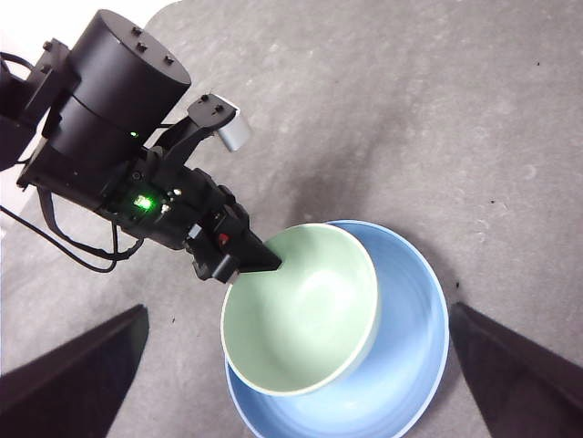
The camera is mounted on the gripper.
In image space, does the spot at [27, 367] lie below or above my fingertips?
Below.

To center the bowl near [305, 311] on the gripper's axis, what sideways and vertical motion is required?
5 mm right; 133 mm down.

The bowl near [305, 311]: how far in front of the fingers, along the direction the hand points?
198 mm.

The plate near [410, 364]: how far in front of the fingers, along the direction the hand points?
150 mm.

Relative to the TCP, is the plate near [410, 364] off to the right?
Yep.

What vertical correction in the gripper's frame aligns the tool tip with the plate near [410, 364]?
147 mm down.

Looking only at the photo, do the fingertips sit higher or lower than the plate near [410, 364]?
Higher.

